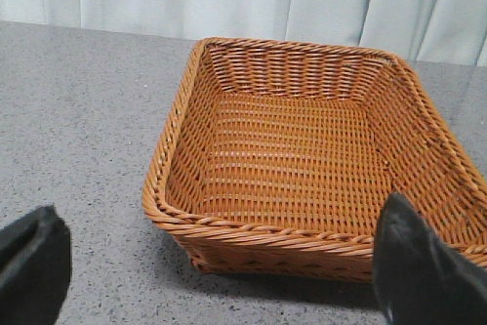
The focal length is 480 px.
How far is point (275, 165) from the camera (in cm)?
44.9
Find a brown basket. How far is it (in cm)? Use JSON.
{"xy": [289, 141], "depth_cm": 48.9}
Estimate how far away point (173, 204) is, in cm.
32.7
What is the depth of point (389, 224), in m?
0.100
